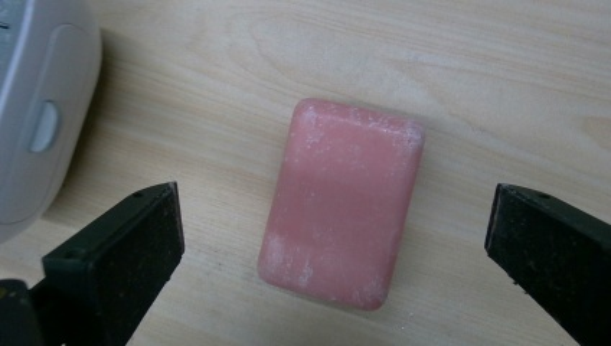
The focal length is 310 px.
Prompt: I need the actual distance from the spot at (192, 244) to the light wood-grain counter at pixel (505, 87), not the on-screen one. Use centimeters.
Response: Just about 16.6 cm.

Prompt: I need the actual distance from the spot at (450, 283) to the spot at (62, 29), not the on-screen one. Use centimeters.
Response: Just about 19.6 cm.

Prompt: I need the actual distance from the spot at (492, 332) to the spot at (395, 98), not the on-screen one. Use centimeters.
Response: Just about 11.5 cm.

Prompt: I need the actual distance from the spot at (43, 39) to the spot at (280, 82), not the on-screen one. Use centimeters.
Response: Just about 9.4 cm.

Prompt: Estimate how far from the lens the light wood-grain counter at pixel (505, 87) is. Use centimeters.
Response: Roughly 14.1 cm.

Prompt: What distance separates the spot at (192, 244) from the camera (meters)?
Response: Depth: 0.157 m.

